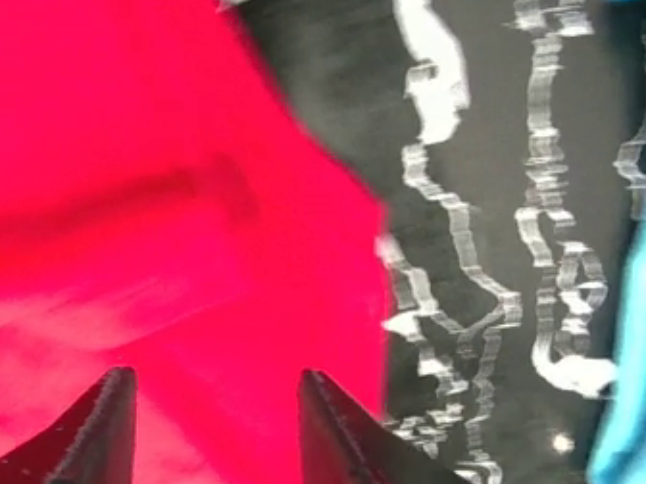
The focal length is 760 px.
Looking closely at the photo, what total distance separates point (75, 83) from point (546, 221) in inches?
5.90

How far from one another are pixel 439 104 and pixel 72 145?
10.6 cm

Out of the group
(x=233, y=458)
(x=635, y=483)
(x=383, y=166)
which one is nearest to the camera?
(x=383, y=166)

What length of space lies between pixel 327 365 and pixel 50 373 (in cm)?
9.1

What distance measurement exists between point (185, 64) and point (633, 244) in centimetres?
15.5

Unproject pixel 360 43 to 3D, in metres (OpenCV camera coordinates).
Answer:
(0.010, -0.055, 0.216)

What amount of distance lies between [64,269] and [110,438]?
4.80 inches

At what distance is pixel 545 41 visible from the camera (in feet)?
0.746

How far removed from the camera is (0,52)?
19.3cm

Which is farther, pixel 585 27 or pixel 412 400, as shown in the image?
pixel 412 400

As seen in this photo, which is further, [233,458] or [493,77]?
[233,458]

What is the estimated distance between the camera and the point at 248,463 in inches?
10.11

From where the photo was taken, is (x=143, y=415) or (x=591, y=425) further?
(x=591, y=425)

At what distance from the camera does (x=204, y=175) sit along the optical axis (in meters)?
0.219

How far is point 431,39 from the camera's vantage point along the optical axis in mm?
220

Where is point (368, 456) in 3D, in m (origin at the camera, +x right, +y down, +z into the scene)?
(0.006, 0.028, 0.099)

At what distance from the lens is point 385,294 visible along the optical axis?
9.70 inches

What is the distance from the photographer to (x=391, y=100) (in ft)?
0.734

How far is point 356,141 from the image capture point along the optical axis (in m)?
0.226

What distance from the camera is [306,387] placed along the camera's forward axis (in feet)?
0.444

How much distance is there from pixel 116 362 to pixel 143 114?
0.080 meters

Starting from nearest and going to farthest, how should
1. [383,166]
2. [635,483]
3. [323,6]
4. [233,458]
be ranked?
[323,6], [383,166], [233,458], [635,483]

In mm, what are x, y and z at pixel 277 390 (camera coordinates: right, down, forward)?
(-15, 50, 250)
